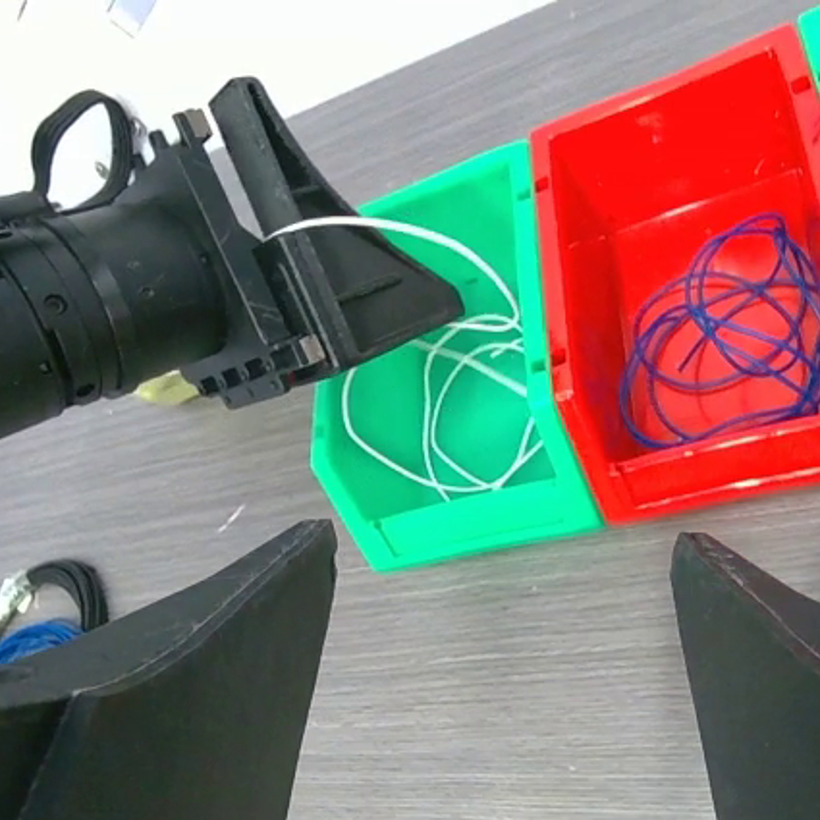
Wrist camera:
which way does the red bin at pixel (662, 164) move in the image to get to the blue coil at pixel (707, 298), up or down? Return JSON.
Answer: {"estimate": "down"}
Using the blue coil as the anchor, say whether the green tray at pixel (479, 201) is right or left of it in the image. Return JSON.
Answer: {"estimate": "left"}
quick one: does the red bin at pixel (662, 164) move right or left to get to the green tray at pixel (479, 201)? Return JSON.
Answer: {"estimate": "left"}
